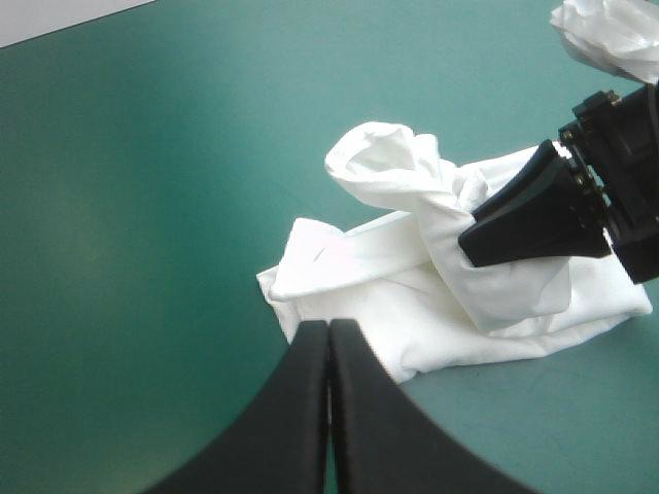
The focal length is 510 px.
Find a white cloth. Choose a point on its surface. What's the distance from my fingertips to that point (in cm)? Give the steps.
Where the fingertips would meet: at (331, 355), depth ≈ 12.0 cm
White cloth: at (430, 311), depth ≈ 40.1 cm
Forward = object depth − fingertip depth = 40.1 − 12.0 = 28.1 cm
Right of the fingertips ≈ 8.1 cm
Down from the fingertips ≈ 3.9 cm
Total distance = √(forward² + right² + down²) = √(28.1² + 8.1² + 3.9²) = 29.5 cm
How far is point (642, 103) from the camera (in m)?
0.241
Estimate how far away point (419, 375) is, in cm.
38.8
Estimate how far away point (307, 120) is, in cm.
46.8
